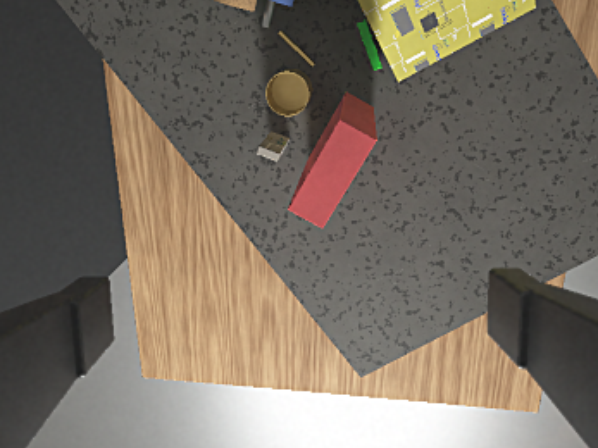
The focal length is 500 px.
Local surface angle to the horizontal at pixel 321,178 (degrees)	0 deg
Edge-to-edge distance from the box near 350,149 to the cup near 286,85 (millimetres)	33 mm
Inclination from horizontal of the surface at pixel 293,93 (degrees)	0 deg
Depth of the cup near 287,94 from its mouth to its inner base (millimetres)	32 mm
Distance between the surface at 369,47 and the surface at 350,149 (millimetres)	160 mm
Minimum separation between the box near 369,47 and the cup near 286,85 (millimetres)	72 mm
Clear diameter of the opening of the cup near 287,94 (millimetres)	47 mm
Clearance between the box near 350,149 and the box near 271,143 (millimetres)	31 mm
